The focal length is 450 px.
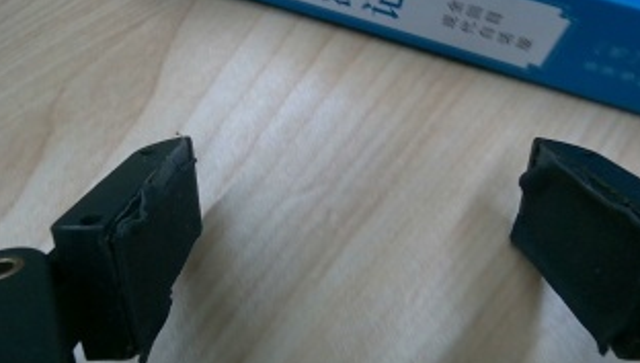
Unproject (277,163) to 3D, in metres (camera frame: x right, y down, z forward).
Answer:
(-0.010, -0.005, 0.109)

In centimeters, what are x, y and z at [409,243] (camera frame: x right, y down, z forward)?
(2.0, 1.4, 10.0)

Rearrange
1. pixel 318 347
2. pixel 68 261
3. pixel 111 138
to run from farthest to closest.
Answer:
pixel 111 138 → pixel 318 347 → pixel 68 261

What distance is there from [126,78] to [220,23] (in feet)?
0.10

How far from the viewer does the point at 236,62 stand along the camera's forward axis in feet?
0.40

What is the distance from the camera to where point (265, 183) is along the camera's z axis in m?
0.11

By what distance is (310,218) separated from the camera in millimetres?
103

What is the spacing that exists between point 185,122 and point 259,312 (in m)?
0.05

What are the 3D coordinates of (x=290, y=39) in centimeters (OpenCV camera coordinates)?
(-0.8, -4.0, 12.5)

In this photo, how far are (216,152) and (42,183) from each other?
1.65 inches

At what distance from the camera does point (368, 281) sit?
0.10 metres

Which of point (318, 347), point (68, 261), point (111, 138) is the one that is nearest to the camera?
point (68, 261)

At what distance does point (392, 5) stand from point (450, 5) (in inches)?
0.56

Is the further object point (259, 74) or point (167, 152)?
point (259, 74)

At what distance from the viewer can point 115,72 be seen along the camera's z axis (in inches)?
4.77

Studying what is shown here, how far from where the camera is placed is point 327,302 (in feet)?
0.31

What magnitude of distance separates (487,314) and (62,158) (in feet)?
0.35

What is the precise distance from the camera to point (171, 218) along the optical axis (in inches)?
3.05

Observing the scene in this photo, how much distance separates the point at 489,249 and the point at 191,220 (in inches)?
2.54

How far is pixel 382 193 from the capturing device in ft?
0.34

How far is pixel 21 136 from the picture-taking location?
4.45 inches

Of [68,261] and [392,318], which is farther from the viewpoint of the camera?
[392,318]
